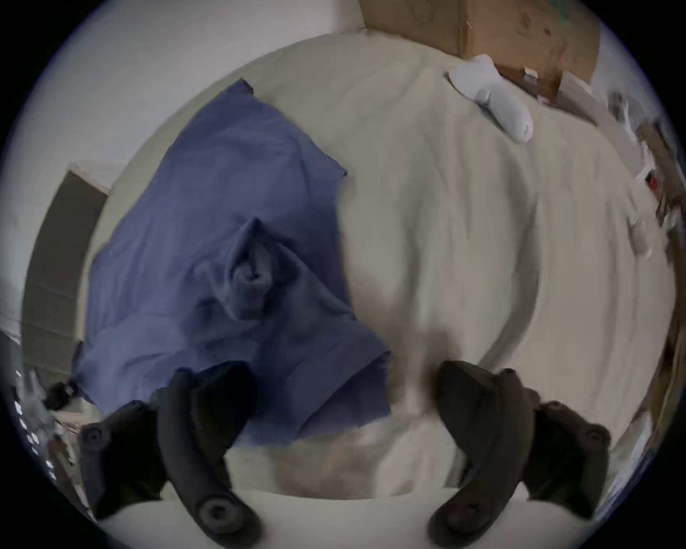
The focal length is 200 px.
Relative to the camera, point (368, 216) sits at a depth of 107 millimeters.
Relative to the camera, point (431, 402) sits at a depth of 83 millimeters.
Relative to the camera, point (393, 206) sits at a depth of 105 millimeters.
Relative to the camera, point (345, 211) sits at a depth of 113 millimeters.
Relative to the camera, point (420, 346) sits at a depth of 86 millimeters.
